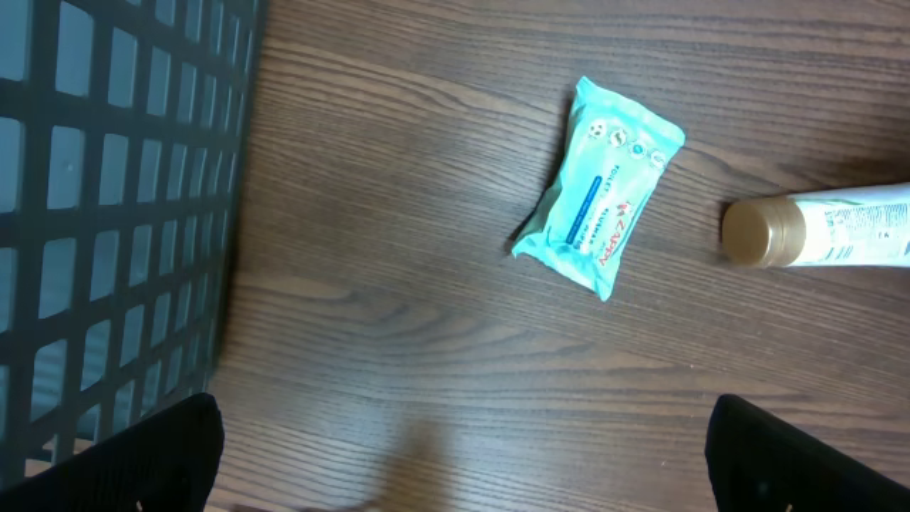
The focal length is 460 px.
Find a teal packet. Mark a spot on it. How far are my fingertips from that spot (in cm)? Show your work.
Where the fingertips would meet: pixel (452, 420), depth ≈ 9.5 cm
Teal packet: pixel (623, 142), depth ≈ 30.2 cm
Forward = object depth − fingertip depth = 30.2 − 9.5 = 20.7 cm
Right of the fingertips ≈ 11.0 cm
Down from the fingertips ≈ -10.9 cm
Total distance = √(forward² + right² + down²) = √(20.7² + 11.0² + (-10.9)²) = 25.9 cm
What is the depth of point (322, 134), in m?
0.329
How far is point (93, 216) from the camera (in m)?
0.165
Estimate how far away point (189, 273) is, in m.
0.255
